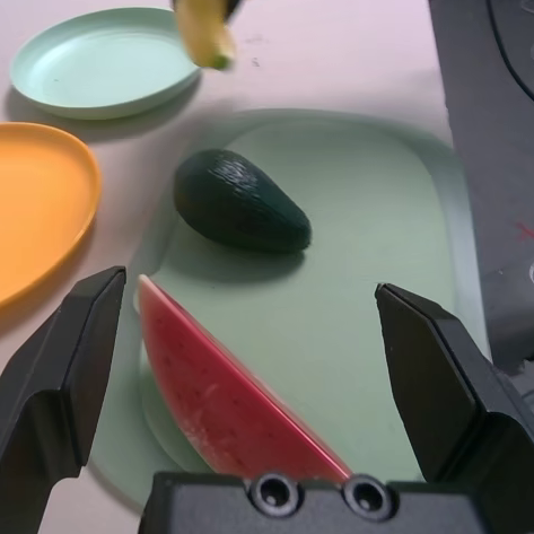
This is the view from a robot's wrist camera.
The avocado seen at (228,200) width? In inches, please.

2.1 in

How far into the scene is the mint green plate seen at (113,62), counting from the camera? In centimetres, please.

47.2 cm

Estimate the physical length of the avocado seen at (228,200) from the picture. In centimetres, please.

9.2 cm

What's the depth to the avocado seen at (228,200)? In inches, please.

10.9 in

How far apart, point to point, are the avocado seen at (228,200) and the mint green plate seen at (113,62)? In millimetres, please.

289 mm

